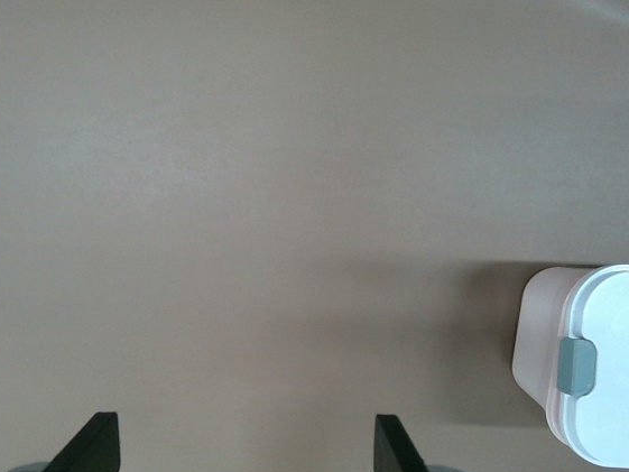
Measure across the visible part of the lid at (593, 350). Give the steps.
True size ~ 23.0 cm
Edges: (593, 271), (593, 462)
Size in pixels = 462 - 271 = 191 px
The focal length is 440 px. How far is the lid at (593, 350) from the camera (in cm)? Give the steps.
Distance from the camera = focal length * true size / size in pixels = 440 * 23.0 / 191 = 53.0 cm
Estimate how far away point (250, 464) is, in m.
0.69
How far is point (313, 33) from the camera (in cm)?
59.2
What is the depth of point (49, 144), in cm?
61.2
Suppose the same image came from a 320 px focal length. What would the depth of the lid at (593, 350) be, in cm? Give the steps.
Distance from the camera = focal length * true size / size in pixels = 320 * 23.0 / 191 = 38.5 cm
